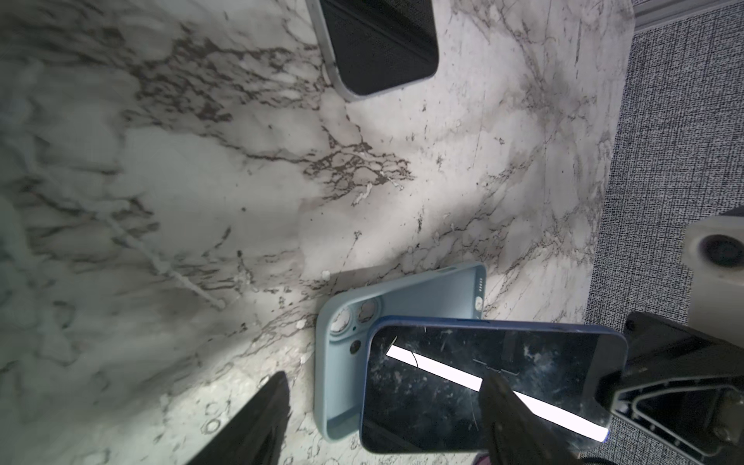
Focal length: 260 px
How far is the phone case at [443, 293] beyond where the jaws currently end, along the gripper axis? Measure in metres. 0.095 metres
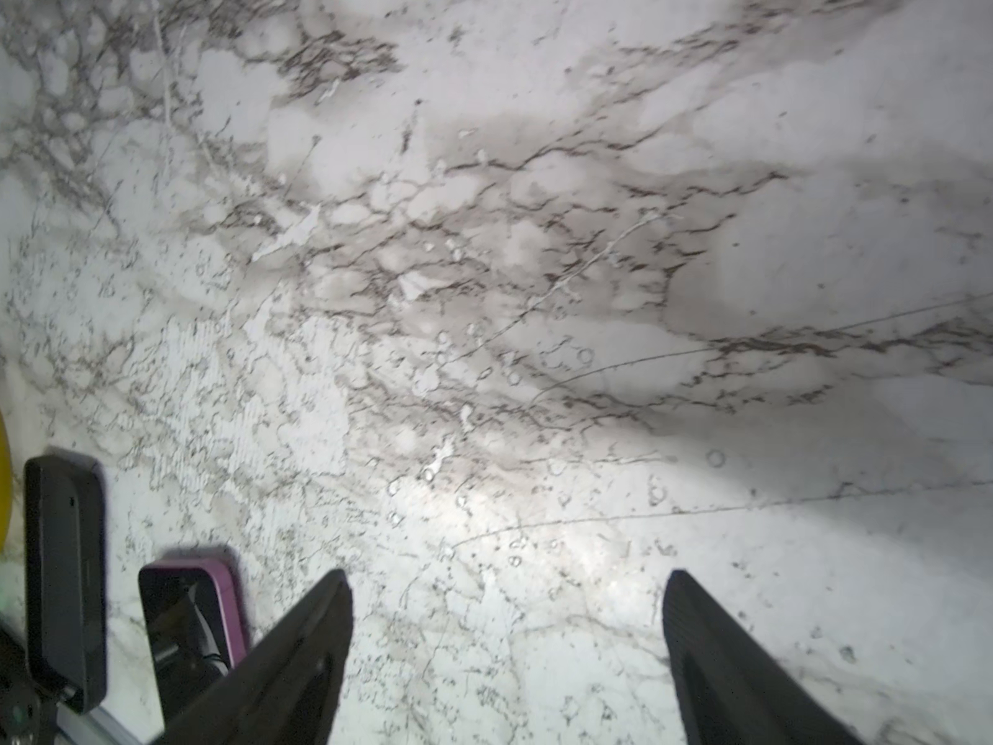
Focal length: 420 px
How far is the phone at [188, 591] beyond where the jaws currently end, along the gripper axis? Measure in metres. 0.085 metres
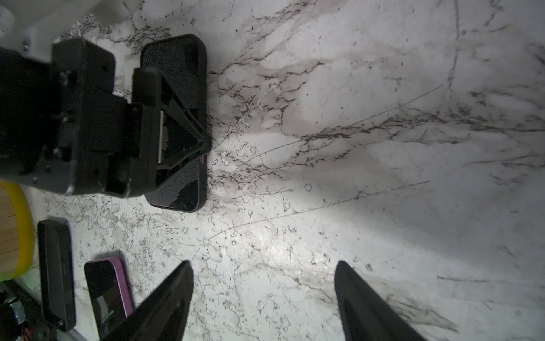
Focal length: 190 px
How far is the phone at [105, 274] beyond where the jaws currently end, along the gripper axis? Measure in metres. 0.091 metres
